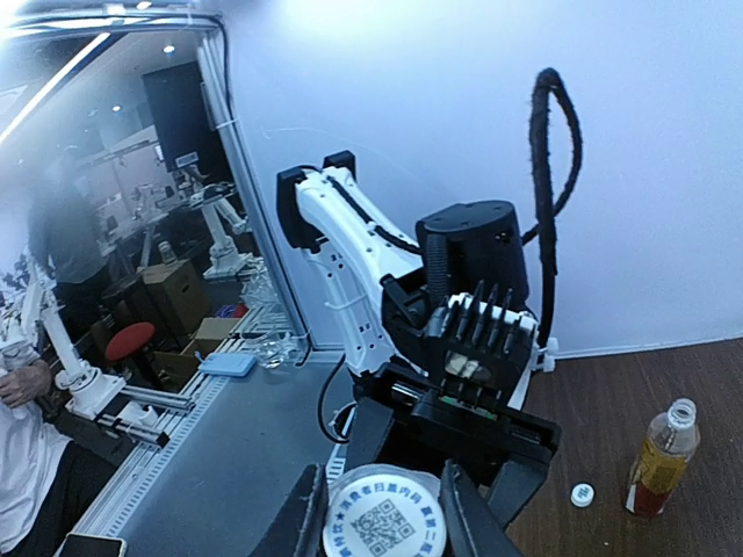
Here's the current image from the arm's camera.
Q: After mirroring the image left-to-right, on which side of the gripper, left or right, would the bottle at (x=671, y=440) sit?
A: Left
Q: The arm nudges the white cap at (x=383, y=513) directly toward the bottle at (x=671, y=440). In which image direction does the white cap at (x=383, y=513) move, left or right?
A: Right
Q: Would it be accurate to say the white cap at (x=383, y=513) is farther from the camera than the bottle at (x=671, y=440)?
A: No
